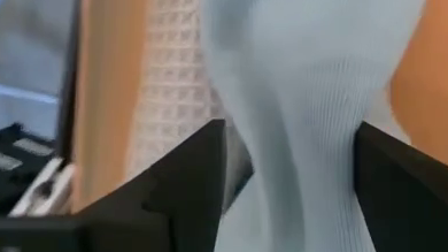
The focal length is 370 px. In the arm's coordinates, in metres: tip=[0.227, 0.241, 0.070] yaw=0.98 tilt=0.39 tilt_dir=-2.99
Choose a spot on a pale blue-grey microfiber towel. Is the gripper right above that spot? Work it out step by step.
Pale blue-grey microfiber towel: at (312, 19)
Going straight down, the gripper lands at: (299, 138)
Gap right in the picture ≈ 0.003 m
Gap up in the picture ≈ 0.036 m
Picture right, in the arm's axes = (cos(yaw), sin(yaw)) = (cos(0.98), sin(0.98)) = (0.557, 0.830)
Picture up, in the arm's axes = (-sin(yaw), cos(yaw)) = (-0.830, 0.557)
Move = gap right · picture right + gap up · picture up = 0.003 · (0.557, 0.830) + 0.036 · (-0.830, 0.557) = (-0.028, 0.023) m
New position = tip + move = (0.227, 0.241) + (-0.028, 0.023) = (0.199, 0.264) m
Distance to move = √((-0.028)² + 0.023²) = 0.036 m
Lined up (within 0.02 m)? 0.036 ≥ 0.02, so no
